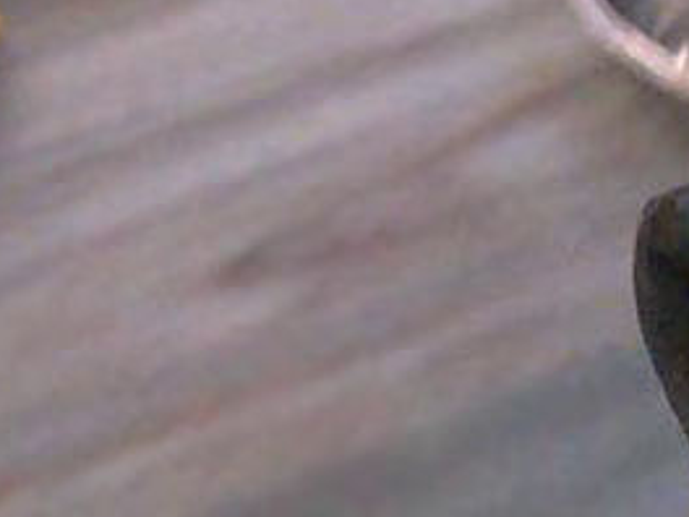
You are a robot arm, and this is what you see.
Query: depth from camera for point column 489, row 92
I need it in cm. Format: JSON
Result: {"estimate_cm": 26.3}
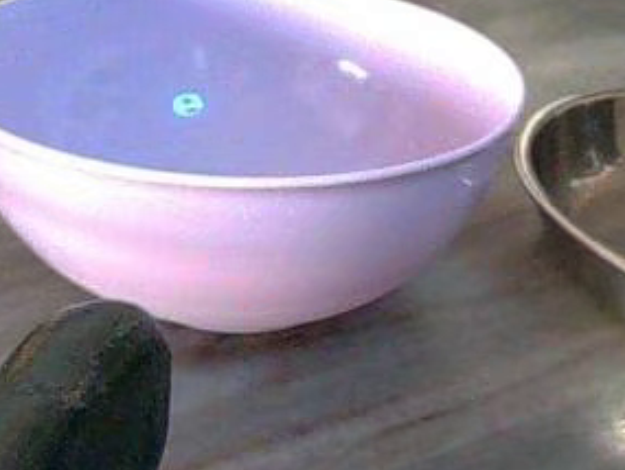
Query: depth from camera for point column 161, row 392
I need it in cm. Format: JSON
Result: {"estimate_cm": 10.0}
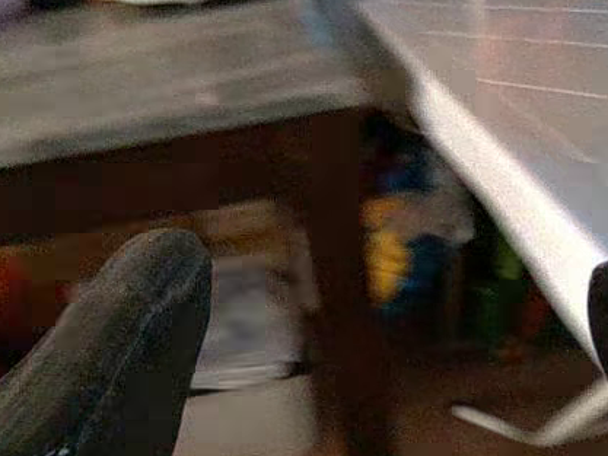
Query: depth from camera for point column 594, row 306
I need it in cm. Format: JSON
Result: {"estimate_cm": 9.7}
